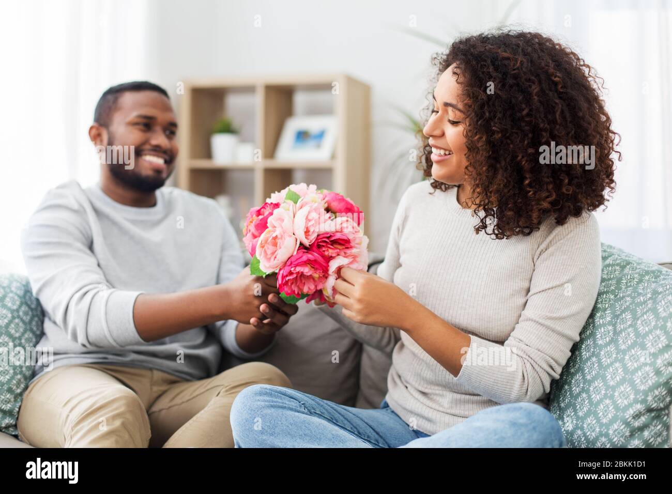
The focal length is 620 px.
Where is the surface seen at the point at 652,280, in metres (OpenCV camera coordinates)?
(0.68, 0.07, 1.34)

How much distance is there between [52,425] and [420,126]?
4.30ft

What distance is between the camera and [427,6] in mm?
3416

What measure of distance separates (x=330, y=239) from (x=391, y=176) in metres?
2.24

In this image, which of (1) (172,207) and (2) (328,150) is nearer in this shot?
(1) (172,207)

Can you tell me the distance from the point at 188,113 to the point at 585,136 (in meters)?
2.49

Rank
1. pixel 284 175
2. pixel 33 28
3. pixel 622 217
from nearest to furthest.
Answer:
pixel 33 28
pixel 622 217
pixel 284 175

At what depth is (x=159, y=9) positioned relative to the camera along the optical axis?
337 centimetres

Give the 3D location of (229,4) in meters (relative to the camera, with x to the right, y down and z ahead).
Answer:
(-0.63, -1.44, 3.70)

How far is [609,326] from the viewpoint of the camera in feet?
4.29

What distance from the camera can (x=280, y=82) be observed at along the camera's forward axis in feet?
10.6

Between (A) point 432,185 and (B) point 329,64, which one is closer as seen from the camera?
(A) point 432,185

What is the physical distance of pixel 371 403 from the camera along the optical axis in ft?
6.31

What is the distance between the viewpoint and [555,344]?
1280 mm

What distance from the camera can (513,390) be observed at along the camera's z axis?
49.6 inches

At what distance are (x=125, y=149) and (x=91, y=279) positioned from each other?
1.54 ft

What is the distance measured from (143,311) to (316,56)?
2.44 m

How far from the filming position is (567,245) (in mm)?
1314

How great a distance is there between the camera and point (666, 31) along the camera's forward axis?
2756 mm

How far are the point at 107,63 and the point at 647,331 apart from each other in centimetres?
253

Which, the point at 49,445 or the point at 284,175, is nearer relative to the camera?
the point at 49,445

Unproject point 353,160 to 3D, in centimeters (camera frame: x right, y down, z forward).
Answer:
(10, -46, 332)

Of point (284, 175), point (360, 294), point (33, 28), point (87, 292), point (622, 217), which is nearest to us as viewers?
point (360, 294)
